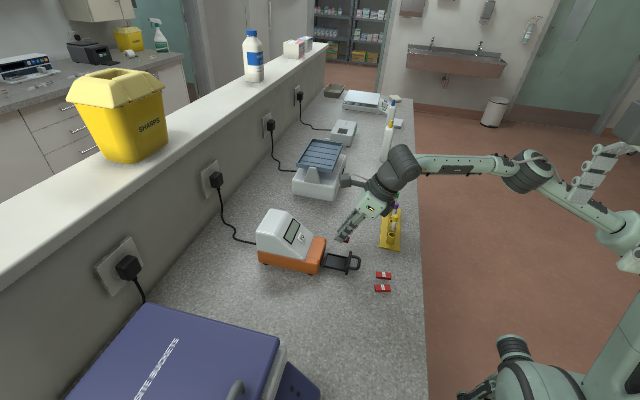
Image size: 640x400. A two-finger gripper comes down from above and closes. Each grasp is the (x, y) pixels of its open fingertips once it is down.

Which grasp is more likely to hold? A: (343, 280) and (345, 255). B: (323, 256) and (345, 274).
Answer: A

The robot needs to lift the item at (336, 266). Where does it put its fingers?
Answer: [[339, 278], [341, 253]]

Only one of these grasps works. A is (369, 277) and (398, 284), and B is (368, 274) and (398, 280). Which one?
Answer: B

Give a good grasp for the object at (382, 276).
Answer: [[369, 273], [397, 277]]

